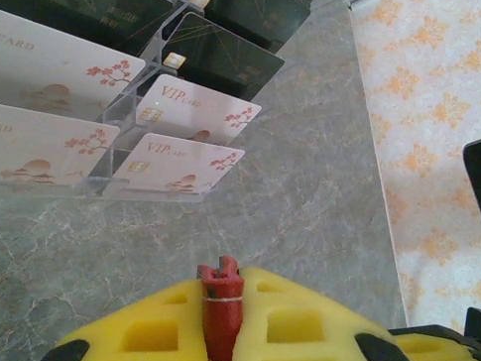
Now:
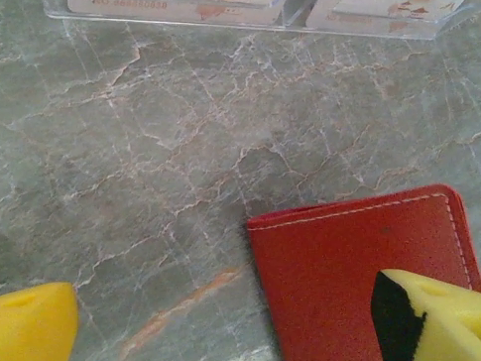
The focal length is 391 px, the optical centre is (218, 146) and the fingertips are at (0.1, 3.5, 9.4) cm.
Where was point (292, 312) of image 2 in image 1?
out of view
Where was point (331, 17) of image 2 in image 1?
[123, 190]
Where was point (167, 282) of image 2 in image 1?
out of view
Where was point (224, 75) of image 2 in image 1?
[26, 237]
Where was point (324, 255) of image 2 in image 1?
out of view
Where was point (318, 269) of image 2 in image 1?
out of view
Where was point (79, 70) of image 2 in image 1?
out of view
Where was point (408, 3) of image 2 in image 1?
[179, 182]
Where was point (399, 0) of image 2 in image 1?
[172, 180]
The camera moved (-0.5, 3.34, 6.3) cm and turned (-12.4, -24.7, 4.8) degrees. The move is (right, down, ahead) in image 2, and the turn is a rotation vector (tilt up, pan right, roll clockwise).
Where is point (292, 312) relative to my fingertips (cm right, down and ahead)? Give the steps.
In image 1: out of view, so can't triangulate
Depth by eye ≈ 15.1 cm
Right of the camera = (x - centre x) × depth / focal length = (292 - 218) × 15.1 / 391 = 2.9 cm
Down from the camera = (y - centre y) × depth / focal length = (312 - 146) × 15.1 / 391 = 6.4 cm
From the fingertips = (right, down, depth) - fingertips = (2.9, 6.4, 15.1) - (0.1, 3.5, 9.4) = (2.8, 2.9, 5.7) cm
Is that point where the fingertips would close? no
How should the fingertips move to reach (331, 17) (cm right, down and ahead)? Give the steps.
In image 1: (123, 190)
Lens distortion: small
Without the rotation = (123, 190) rotated by (12.4, 24.7, -4.8) degrees = (295, 104)
Disparity in y = 104 - 17 = 87 px
Pixels from centre = 104 - 146 = -42 px
Depth = (focal length × move down - pixels from centre × move ahead) / disparity = (391 × 3.34 - (-42) × 6.3) / 87 = (1305.94 - (-264.6)) / 87 = 1570.54 / 87 = 18.1 cm
Right of the camera = (x - centre x) × depth / focal length = (331 - 218) × 18.1 / 391 = 5.2 cm
Down from the camera = (y - centre y) × depth / focal length = (17 - 146) × 18.1 / 391 = -6.0 cm
From the fingertips = (right, down, depth) - fingertips = (5.2, -6.0, 18.1) - (0.1, 3.5, 9.4) = (5.1, -9.5, 8.7) cm
Is that point where the fingertips would close? no
